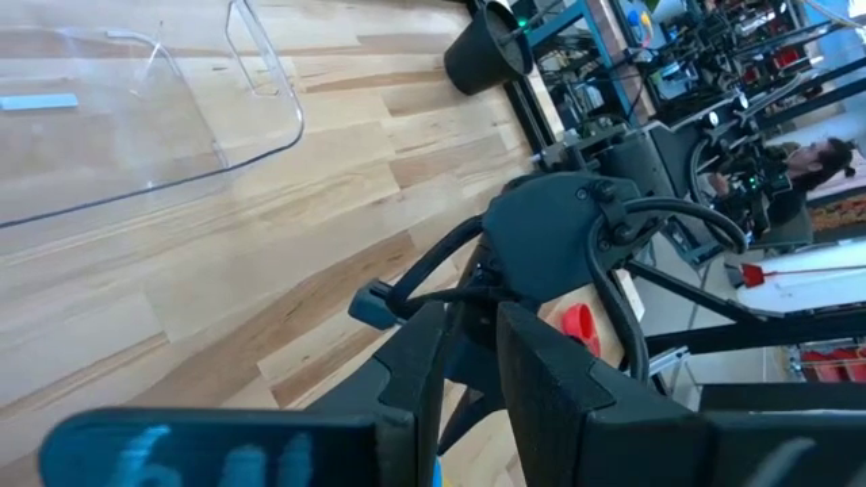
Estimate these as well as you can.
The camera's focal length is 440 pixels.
The blue strip near <38, 102> sits 362 mm from the gripper's fingertips.
